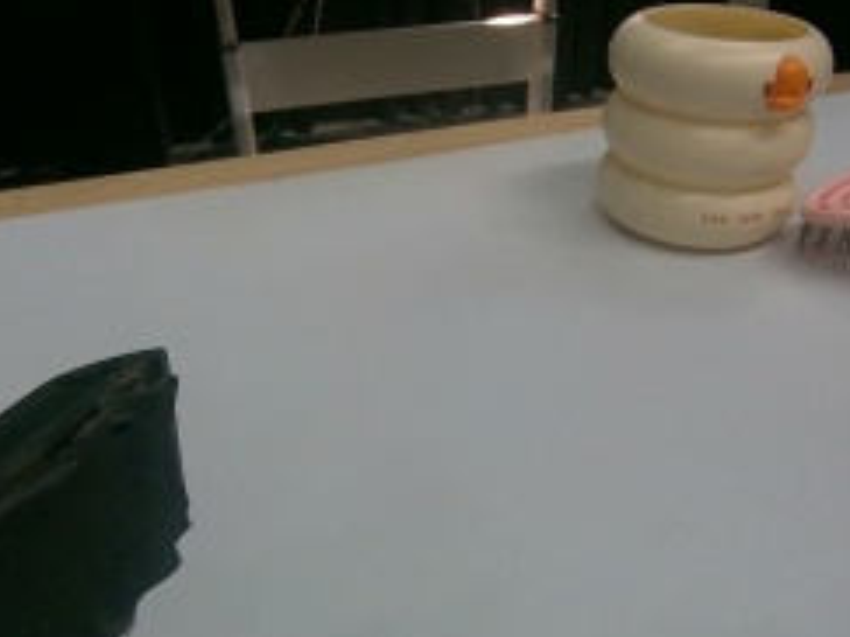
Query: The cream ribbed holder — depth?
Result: 13 inches
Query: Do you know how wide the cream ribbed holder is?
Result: 4 inches
